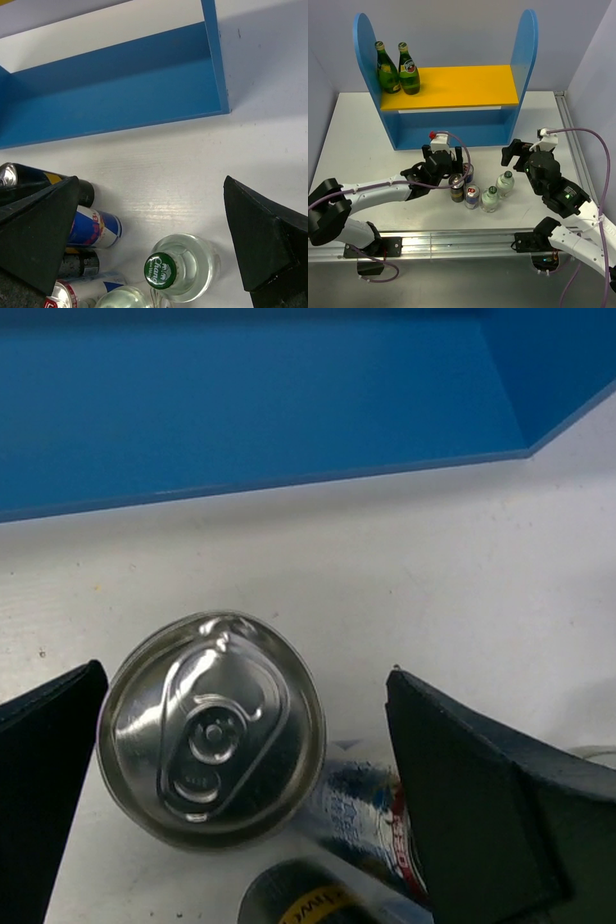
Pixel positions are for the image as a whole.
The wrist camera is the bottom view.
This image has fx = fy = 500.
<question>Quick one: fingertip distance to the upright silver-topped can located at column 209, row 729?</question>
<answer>3.6 cm.</answer>
